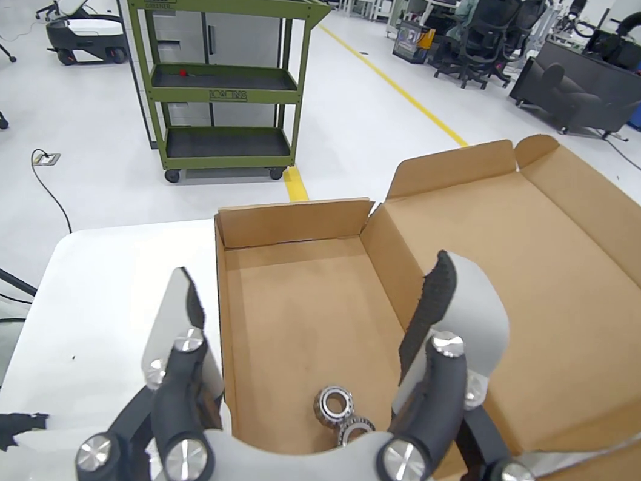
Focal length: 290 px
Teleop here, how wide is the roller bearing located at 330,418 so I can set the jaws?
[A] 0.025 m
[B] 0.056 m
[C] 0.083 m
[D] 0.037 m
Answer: [D]
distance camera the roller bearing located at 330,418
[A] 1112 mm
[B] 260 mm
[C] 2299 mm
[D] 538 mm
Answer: [B]
